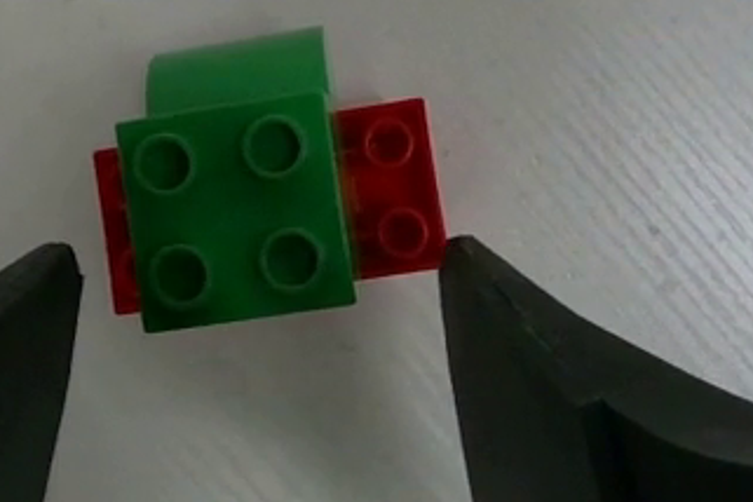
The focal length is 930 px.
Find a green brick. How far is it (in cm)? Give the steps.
Location: (231, 186)
Edges: (129, 228), (340, 196)
Apparent size = √((340 − 129)² + (228 − 196)²) = 213 px
Physical size ≈ 3.0 cm
Depth = focal length × physical size ÷ apparent size = 930 × 3.0 ÷ 213 = 13.1 cm
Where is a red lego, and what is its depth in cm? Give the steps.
Location: (388, 163)
Edges: (378, 104), (404, 273)
Apparent size = √((404 − 378)² + (273 − 104)²) = 171 px
Physical size ≈ 3.1 cm
Depth = focal length × physical size ÷ apparent size = 930 × 3.1 ÷ 171 = 16.9 cm
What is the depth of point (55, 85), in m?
0.195
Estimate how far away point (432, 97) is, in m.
0.187
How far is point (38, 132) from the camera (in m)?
0.195
